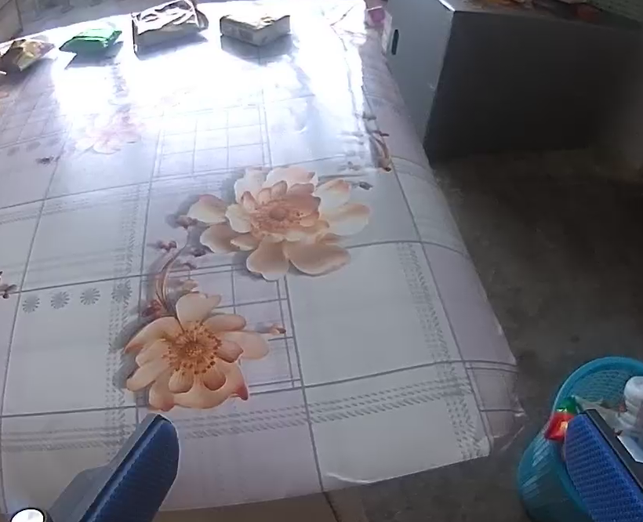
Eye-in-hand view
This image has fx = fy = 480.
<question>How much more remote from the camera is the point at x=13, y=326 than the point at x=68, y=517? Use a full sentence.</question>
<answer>The front-to-back separation from the point at x=68, y=517 back to the point at x=13, y=326 is 8.8 inches.</answer>
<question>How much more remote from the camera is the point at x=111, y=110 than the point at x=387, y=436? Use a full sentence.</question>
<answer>The front-to-back separation from the point at x=387, y=436 back to the point at x=111, y=110 is 7.7 inches.</answer>
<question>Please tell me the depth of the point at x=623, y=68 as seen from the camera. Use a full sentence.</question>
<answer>The distance between the lens and the point at x=623, y=68 is 39.5 inches.</answer>
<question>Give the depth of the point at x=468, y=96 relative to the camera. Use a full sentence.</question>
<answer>Relative to the camera, the point at x=468, y=96 sits at a depth of 39.5 inches.</answer>
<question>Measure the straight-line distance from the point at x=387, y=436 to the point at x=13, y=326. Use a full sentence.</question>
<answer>A string stretched from the point at x=387, y=436 to the point at x=13, y=326 would measure 10.5 inches.</answer>
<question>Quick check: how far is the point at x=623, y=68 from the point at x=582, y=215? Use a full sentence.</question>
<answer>The segment joining the point at x=623, y=68 and the point at x=582, y=215 has a length of 16.6 inches.</answer>
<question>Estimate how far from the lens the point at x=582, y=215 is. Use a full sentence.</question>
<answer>In camera coordinates, the point at x=582, y=215 has a depth of 41.7 inches.</answer>
